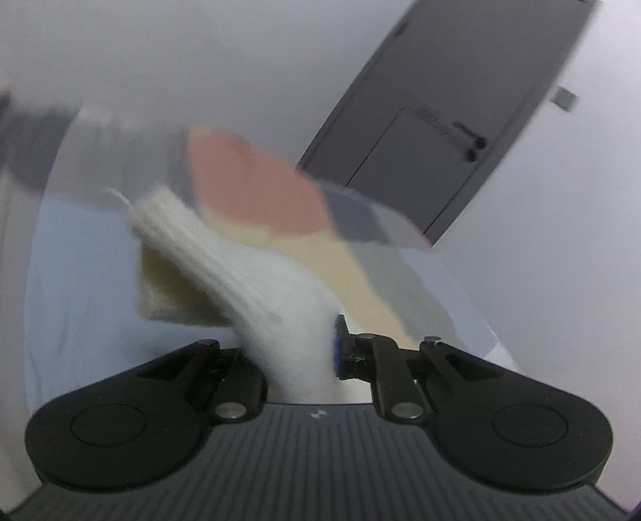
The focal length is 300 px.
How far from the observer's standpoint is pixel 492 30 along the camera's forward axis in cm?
90.9

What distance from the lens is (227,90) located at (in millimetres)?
1199

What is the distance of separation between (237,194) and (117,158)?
146 mm

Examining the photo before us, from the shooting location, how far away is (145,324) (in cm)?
17.1

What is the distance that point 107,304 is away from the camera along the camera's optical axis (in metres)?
0.161

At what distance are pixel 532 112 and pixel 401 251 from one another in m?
0.941

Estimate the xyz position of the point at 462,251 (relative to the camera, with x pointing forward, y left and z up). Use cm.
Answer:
(107.3, -56.9, 0.7)

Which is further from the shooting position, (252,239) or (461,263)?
(461,263)

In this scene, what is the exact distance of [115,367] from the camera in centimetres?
13.7

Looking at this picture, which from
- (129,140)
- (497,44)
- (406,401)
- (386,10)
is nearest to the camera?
(406,401)

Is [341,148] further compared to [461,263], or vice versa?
[341,148]

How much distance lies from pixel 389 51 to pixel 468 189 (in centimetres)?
92.1

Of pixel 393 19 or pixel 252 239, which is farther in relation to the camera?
pixel 393 19

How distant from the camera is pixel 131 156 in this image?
0.854 feet

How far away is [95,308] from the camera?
0.153m

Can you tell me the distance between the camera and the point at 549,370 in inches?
29.70

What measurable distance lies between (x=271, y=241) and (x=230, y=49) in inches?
47.38

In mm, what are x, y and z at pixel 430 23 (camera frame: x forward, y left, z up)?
(1129, -594, 1229)

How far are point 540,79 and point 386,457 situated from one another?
1399mm

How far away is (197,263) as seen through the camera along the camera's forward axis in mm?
86

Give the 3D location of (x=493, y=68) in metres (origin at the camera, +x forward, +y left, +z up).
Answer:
(0.944, -0.772, 0.821)

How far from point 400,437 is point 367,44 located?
1732 mm

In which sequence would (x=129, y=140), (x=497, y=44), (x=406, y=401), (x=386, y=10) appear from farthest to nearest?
(x=386, y=10) → (x=497, y=44) → (x=129, y=140) → (x=406, y=401)
